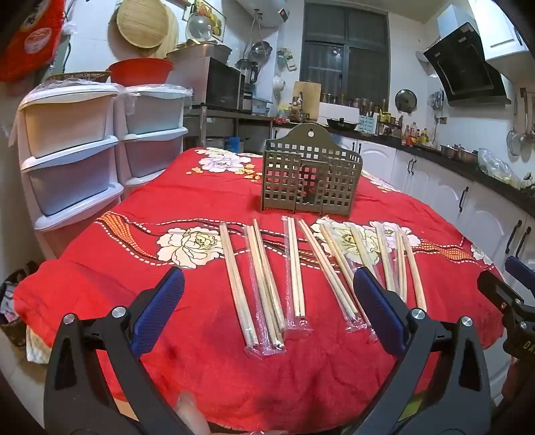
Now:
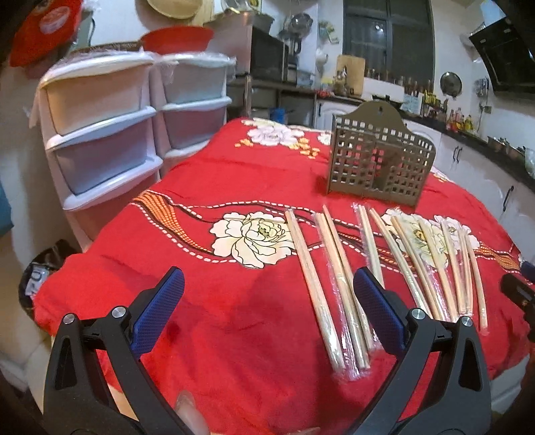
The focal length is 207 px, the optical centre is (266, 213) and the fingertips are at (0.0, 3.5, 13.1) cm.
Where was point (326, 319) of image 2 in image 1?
[244, 306]
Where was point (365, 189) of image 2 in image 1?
[297, 204]
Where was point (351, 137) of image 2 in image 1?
[278, 158]
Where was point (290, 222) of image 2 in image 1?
[222, 234]
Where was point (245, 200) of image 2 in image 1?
[187, 218]
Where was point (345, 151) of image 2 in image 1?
[275, 171]
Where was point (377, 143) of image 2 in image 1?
[304, 161]
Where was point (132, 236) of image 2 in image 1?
[95, 247]
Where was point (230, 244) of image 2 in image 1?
[171, 251]
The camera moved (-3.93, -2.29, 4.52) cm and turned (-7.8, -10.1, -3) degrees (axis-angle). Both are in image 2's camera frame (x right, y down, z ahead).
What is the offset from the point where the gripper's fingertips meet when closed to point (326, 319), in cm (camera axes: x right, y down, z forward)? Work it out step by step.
In image 1: (244, 306)
Lens distortion: too large to triangulate
Depth by eye ~ 13.9 cm
Right of the camera ~ 4.6 cm
Down from the camera ~ 8.1 cm
Offset = (right, down, depth) - fingertips = (4.6, 8.1, 13.9) - (0.0, 3.5, 13.1) = (4.6, 4.6, 0.8) cm
Is that point where the fingertips would close? no
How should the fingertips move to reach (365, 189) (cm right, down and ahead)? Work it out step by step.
In image 1: (297, 204)
Lens distortion: too large to triangulate
Depth by eye ~ 30.5 cm
Right of the camera ~ 16.0 cm
Down from the camera ~ -3.8 cm
Offset = (right, down, depth) - fingertips = (16.0, -3.8, 30.5) - (0.0, 3.5, 13.1) = (16.0, -7.3, 17.4) cm
Is that point where the fingertips would close? no
